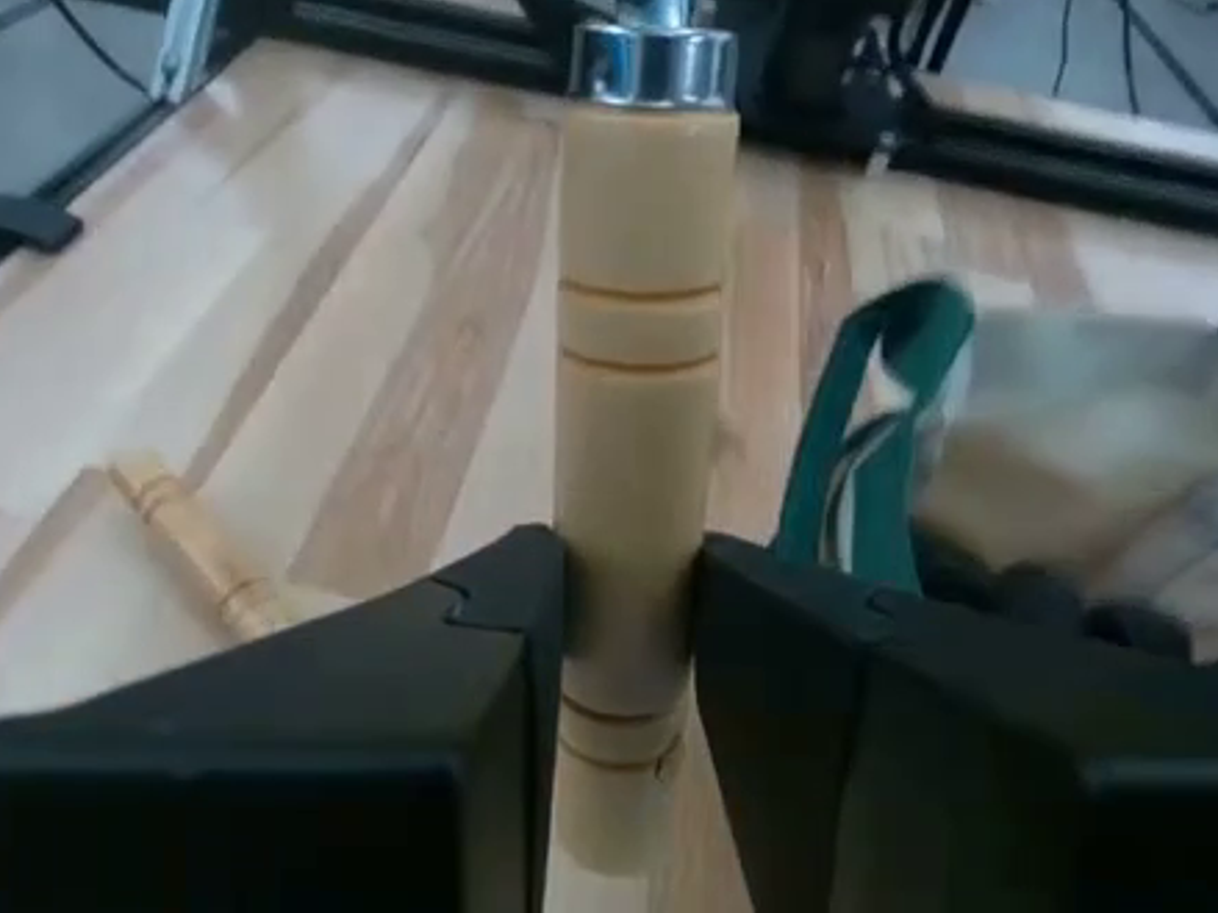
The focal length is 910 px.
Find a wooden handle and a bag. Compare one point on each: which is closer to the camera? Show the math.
Wooden handle: at (647, 159), depth ≈ 8.1 cm
Bag: at (1172, 459), depth ≈ 22.9 cm
Compare the depths: 8.1 < 22.9
Closer: wooden handle
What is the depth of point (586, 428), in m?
0.091
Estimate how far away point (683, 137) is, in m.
0.080
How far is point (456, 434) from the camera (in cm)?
36.1
